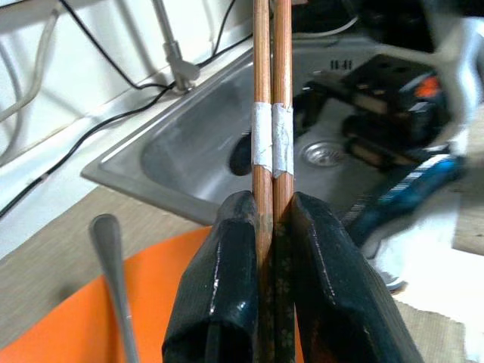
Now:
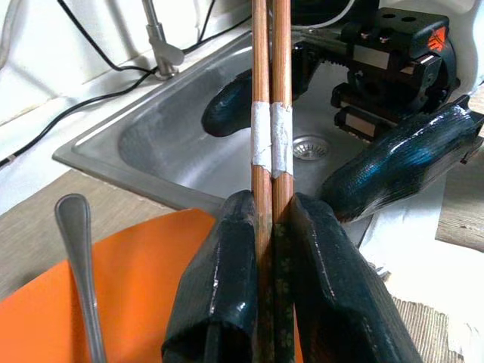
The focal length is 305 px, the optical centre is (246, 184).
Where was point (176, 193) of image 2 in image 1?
[197, 207]
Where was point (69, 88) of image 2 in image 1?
[94, 108]
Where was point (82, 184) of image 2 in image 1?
[109, 200]
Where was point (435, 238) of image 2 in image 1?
[452, 247]
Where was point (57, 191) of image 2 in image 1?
[87, 207]
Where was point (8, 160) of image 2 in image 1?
[41, 179]
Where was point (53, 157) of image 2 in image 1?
[81, 174]
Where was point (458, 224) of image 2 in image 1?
[474, 232]
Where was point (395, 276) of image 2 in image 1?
[412, 285]
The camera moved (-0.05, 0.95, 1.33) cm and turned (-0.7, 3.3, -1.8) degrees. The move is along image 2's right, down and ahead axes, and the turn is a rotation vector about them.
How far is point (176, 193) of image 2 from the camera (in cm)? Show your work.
Match in image 1: (197, 207)
Lens distortion: small
Corrected for the turn = (197, 207) rotated by (0.7, -3.3, 1.8) degrees = (178, 202)
Disparity in y = 202 − 193 = 9 px, too small to triangulate
Depth by eye ≈ 30.9 cm
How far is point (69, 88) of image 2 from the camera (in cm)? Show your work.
Match in image 1: (94, 108)
Lens distortion: small
Corrected for the turn = (94, 108) rotated by (0.7, -3.3, 1.8) degrees = (73, 96)
Disparity in y = 96 − 88 = 8 px, too small to triangulate
Depth by eye ≈ 47.7 cm
